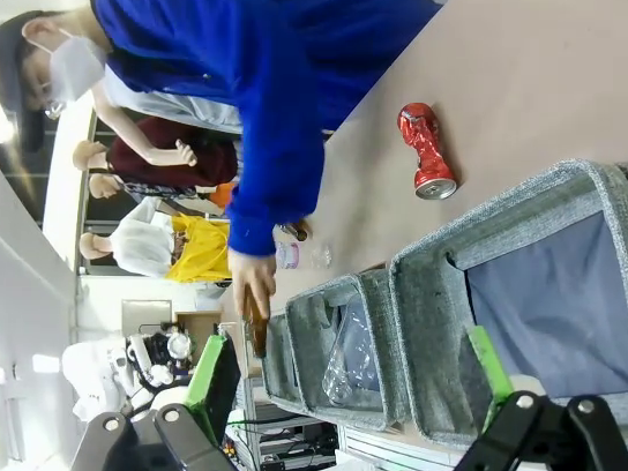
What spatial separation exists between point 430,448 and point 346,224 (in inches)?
16.87

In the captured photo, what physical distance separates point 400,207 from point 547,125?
11.27 inches

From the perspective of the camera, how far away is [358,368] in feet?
2.348

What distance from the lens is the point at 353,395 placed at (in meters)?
0.704

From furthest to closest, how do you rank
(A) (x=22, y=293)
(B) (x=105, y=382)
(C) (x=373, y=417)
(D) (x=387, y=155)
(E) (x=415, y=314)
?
(A) (x=22, y=293)
(B) (x=105, y=382)
(D) (x=387, y=155)
(C) (x=373, y=417)
(E) (x=415, y=314)

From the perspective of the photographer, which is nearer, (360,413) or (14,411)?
(360,413)

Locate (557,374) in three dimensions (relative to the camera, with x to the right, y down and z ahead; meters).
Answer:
(0.234, 0.137, 0.344)

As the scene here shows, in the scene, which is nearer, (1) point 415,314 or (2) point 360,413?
(1) point 415,314

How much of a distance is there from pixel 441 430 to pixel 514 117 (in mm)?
357

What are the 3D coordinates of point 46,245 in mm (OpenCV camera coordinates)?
(-2848, 111, 3836)

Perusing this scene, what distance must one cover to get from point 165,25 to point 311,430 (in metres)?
2.409

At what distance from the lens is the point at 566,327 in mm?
337

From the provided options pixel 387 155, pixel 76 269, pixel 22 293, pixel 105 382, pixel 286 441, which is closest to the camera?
pixel 387 155

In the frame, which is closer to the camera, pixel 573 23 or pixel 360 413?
pixel 573 23

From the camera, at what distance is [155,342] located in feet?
2.946

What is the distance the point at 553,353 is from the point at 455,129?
0.297 meters

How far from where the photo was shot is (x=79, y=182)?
5055 millimetres

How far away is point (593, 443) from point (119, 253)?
2.664 metres

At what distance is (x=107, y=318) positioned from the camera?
4.974 metres

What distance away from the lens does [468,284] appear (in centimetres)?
46.7

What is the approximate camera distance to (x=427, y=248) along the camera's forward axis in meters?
0.447

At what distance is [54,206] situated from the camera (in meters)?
4.907

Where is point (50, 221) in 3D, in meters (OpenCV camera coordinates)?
(-3.534, -0.182, 4.841)
